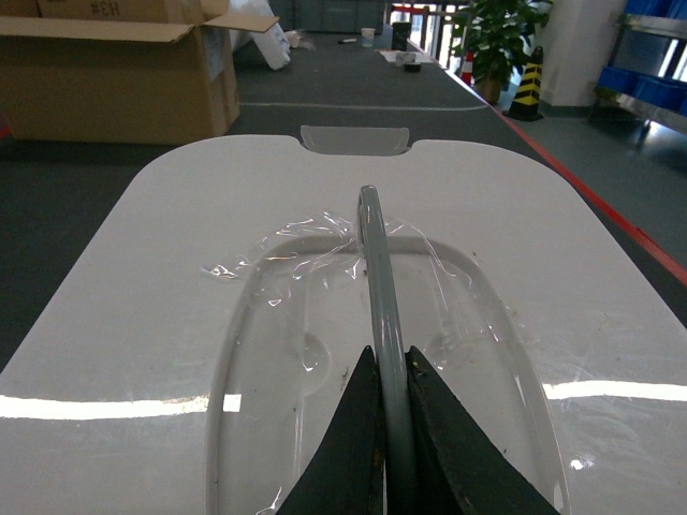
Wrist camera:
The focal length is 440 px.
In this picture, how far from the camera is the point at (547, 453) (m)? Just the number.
0.119
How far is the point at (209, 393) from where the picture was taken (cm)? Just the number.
12.9
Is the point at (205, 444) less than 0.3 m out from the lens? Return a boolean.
true
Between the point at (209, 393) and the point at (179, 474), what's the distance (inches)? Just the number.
0.9
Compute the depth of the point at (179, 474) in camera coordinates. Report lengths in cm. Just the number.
11.1
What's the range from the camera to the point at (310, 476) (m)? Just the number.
0.065
